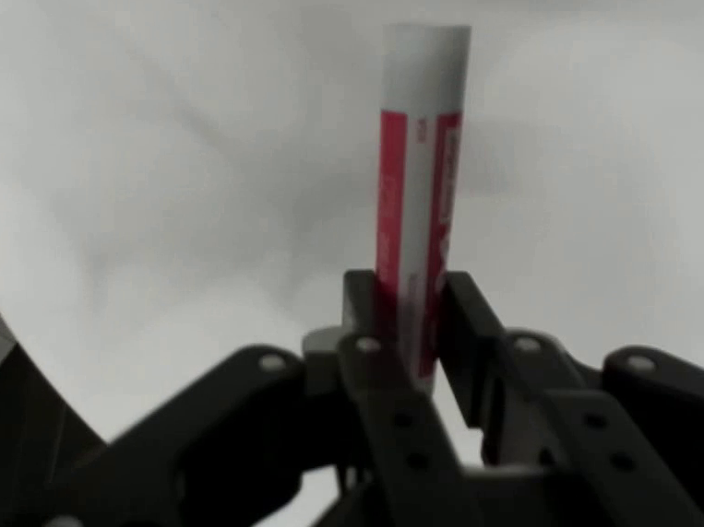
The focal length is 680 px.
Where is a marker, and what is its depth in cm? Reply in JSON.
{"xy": [417, 176], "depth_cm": 14.5}
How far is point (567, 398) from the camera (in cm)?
10.3
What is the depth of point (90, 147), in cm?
30.6
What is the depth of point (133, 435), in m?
0.101
